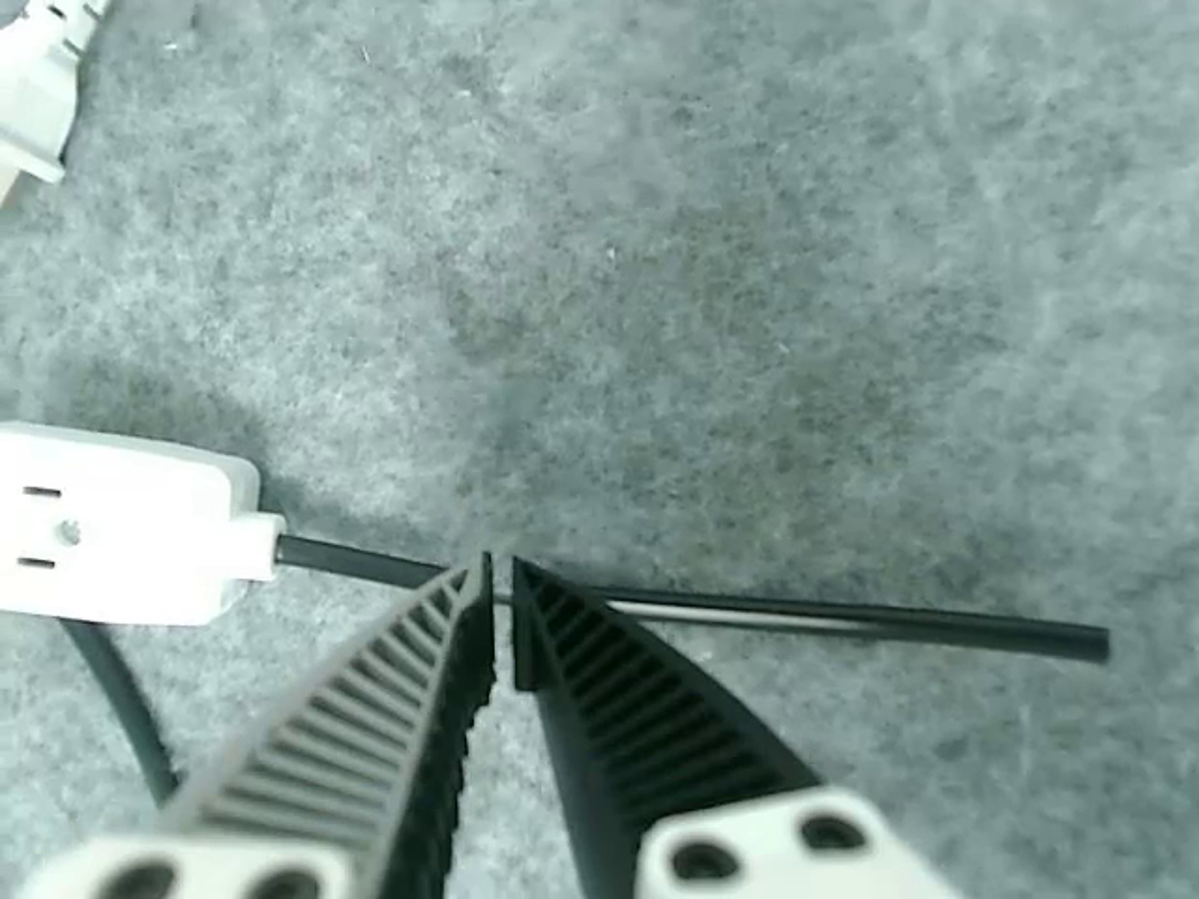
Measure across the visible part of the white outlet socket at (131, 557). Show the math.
Real span ~ 3.1 cm
Edge pixels: (124, 622), (146, 441)
Span in pixels = sqrt((146 - 124)**2 + (622 - 441)**2) = 182 px
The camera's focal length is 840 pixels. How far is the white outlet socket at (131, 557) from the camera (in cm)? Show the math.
Distance from the camera = focal length * real span / span in pixels = 840 * 3.1 / 182 = 14.3 cm
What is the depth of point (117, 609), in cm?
14.3
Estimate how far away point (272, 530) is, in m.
0.15
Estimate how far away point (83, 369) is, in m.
0.16
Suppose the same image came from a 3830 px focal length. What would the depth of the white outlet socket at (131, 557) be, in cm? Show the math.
Distance from the camera = focal length * real span / span in pixels = 3830 * 3.1 / 182 = 65.2 cm
